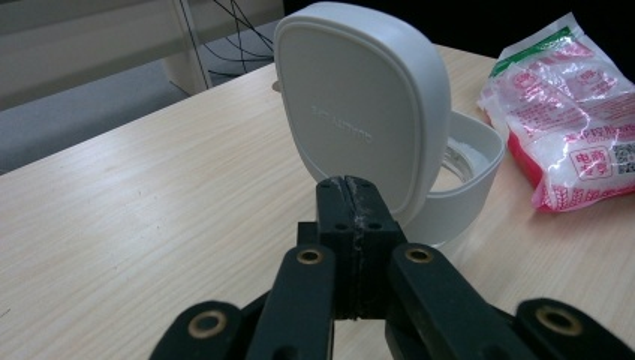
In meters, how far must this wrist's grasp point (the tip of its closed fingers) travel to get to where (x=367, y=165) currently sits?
0.02

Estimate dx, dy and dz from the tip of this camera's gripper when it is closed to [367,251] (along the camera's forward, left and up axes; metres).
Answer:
(-0.033, -0.003, -0.010)

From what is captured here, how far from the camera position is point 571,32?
337mm

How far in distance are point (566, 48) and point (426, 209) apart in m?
0.31

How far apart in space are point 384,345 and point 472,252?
0.10 m

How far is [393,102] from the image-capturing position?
9.6 cm

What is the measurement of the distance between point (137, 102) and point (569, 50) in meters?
2.05

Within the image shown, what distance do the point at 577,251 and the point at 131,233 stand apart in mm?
352

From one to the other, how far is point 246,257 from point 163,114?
0.903 ft

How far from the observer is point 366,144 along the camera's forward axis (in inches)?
4.65

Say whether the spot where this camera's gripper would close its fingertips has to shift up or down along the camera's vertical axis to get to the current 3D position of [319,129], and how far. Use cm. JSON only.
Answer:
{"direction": "up", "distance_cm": 2.8}

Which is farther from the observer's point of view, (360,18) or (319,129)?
(319,129)

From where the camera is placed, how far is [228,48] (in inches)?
79.81

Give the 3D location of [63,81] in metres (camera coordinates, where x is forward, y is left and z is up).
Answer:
(1.326, 1.044, 0.406)

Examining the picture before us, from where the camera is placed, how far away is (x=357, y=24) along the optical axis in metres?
0.09

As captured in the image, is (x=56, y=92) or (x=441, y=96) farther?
(x=56, y=92)

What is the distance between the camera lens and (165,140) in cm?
38.4

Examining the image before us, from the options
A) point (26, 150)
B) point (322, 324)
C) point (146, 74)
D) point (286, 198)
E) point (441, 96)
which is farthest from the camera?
point (146, 74)

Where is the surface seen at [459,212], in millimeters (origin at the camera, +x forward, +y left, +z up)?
(153, -67, -15)

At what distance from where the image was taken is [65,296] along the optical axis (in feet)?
0.77

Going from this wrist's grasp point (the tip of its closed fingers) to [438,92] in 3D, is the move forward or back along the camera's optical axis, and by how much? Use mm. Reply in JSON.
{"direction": "back", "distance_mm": 25}

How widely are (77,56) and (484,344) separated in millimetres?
1703

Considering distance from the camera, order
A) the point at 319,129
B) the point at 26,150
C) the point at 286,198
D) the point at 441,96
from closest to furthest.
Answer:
1. the point at 441,96
2. the point at 319,129
3. the point at 286,198
4. the point at 26,150

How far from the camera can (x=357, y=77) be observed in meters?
0.10

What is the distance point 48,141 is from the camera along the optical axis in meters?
1.62

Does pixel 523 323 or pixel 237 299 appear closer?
pixel 523 323

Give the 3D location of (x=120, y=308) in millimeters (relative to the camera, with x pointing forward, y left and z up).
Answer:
(226, 138, -90)
